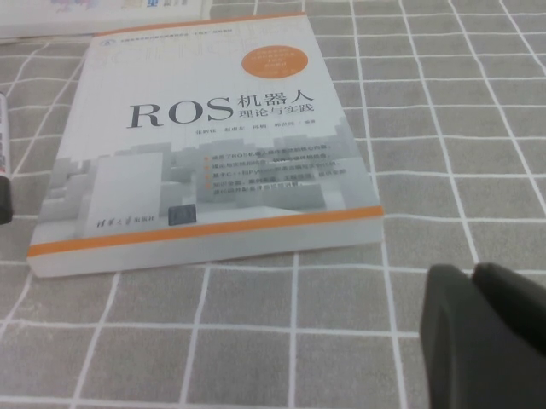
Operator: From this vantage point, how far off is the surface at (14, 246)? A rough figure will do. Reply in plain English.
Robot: The surface at (14, 246) sits 30cm from the camera.
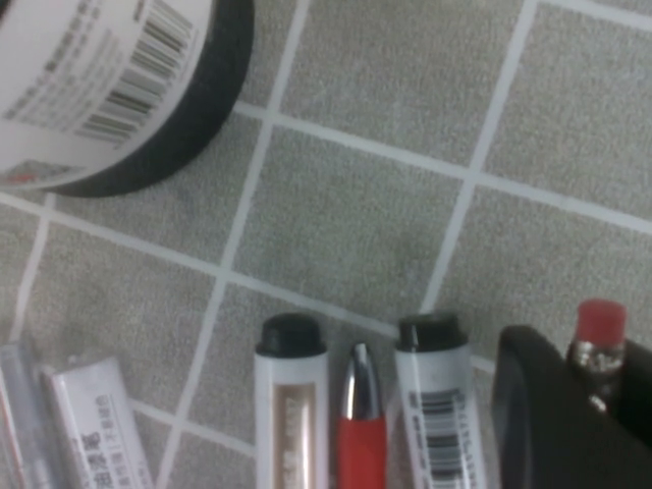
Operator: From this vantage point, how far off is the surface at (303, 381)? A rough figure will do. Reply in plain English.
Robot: The surface at (303, 381) sits 13cm from the camera.
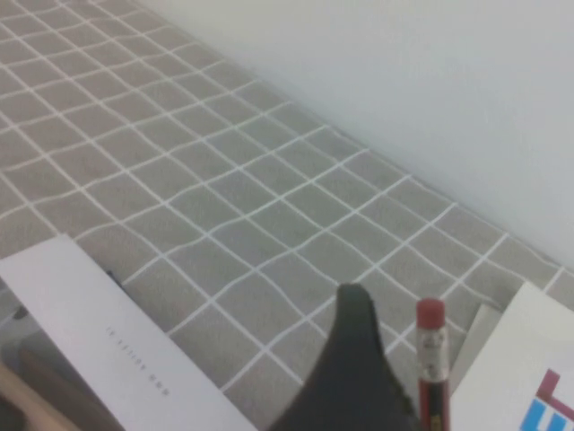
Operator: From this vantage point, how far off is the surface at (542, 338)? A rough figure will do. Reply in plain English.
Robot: The surface at (542, 338) sits 35cm from the camera.
